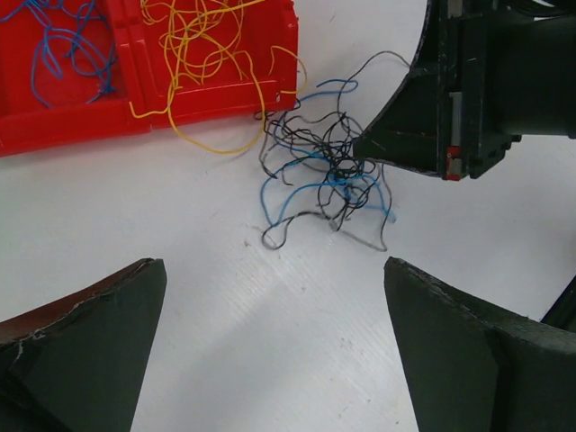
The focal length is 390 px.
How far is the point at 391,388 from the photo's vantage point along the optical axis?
321 mm

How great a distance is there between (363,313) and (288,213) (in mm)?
106

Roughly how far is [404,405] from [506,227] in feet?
0.632

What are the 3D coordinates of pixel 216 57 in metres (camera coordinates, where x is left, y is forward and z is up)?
(0.066, 0.353, 0.145)

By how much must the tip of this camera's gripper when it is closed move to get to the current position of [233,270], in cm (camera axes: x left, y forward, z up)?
(3.9, 17.1, -2.4)

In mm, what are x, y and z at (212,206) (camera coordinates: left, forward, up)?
(65, 329, 8)

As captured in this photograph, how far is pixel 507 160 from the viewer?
392mm

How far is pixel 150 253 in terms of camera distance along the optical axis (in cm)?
31.1

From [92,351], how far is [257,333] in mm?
232

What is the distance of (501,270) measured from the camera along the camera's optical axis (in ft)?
1.194

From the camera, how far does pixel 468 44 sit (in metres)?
0.189

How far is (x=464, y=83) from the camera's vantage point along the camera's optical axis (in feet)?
0.644

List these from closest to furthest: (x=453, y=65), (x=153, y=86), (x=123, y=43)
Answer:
1. (x=453, y=65)
2. (x=123, y=43)
3. (x=153, y=86)

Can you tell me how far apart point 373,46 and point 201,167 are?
0.217 metres

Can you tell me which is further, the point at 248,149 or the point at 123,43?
the point at 248,149

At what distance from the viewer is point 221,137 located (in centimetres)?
34.4

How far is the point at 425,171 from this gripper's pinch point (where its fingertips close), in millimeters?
143

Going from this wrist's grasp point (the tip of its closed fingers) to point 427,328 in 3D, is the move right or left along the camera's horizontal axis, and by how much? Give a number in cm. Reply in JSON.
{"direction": "right", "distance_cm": 4.4}

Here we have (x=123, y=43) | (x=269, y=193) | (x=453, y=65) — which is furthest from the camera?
(x=269, y=193)

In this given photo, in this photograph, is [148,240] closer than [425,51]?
No

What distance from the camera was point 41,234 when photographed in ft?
0.984

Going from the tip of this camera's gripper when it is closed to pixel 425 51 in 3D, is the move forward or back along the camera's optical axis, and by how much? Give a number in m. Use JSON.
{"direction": "forward", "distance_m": 0.067}

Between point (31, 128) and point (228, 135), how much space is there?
0.151 m

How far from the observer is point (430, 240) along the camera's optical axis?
0.357m

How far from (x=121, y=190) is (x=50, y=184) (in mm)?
56

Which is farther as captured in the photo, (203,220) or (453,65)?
(203,220)

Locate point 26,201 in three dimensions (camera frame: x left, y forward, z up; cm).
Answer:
(21.1, 30.3, 1.2)
